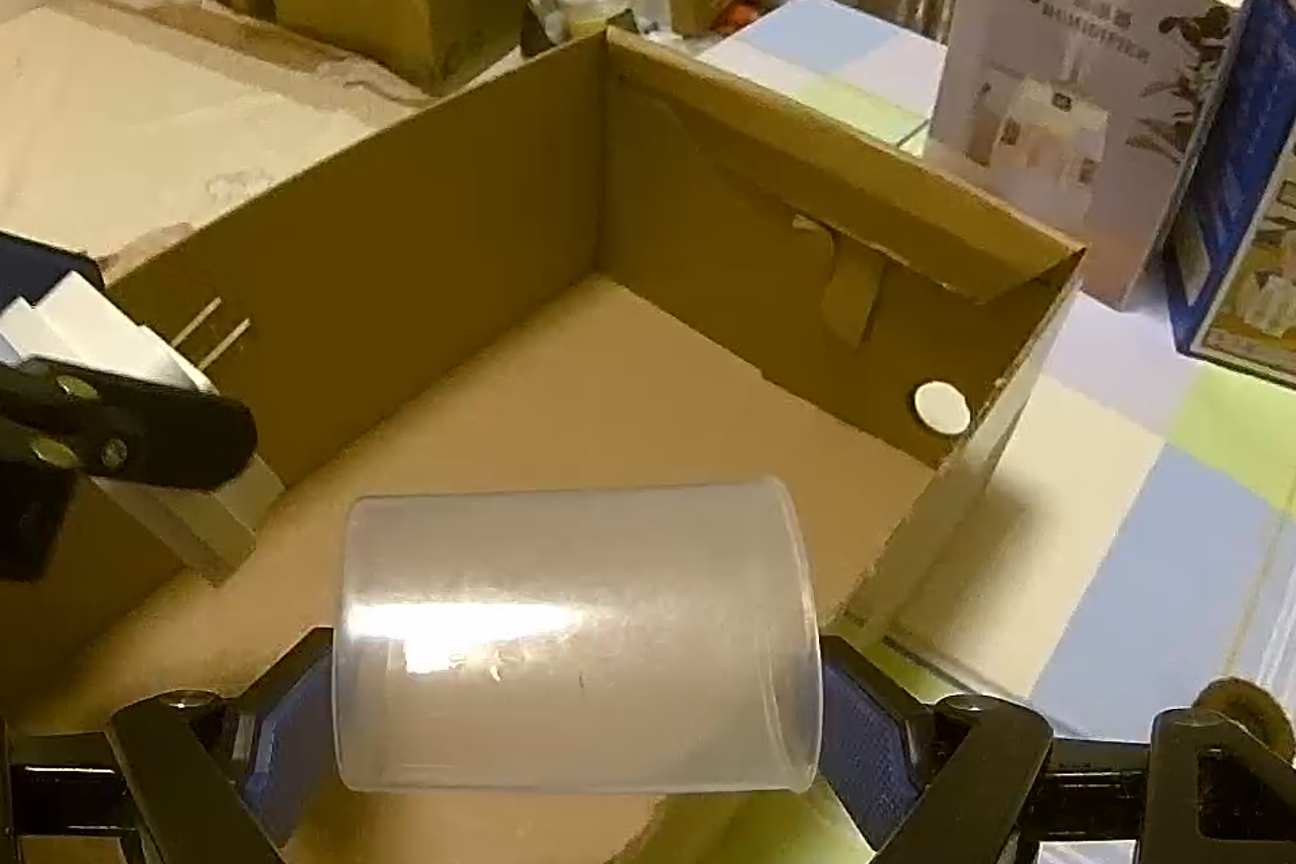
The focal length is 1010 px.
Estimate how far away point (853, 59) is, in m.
0.638
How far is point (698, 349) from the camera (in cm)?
44.3
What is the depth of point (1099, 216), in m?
0.450
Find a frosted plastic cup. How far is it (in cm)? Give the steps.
Pixel: (538, 638)
Edge pixels: (335, 645), (817, 633)
Apparent size = √((817 - 335)² + (645 - 633)²) = 482 px
Real size ≈ 6.3 cm
Depth = focal length × real size / apparent size = 1010 × 6.3 / 482 = 13.2 cm
